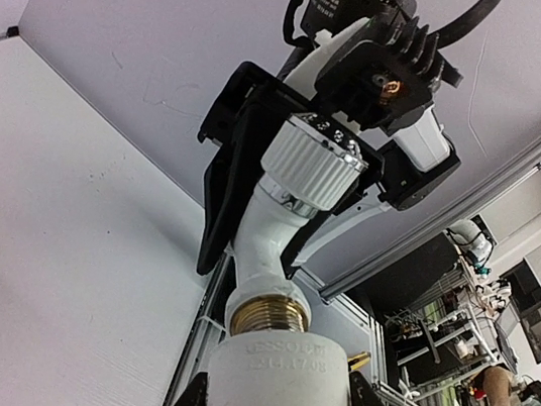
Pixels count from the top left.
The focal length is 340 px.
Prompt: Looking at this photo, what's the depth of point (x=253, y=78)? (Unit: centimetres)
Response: 17.2 cm

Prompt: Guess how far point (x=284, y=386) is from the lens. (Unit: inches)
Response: 2.5 in

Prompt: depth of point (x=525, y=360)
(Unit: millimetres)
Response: 3428 mm

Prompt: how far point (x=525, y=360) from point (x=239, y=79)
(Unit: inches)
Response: 206.0 in

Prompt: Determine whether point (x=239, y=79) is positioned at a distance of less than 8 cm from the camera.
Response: no

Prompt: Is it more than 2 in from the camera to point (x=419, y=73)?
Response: yes

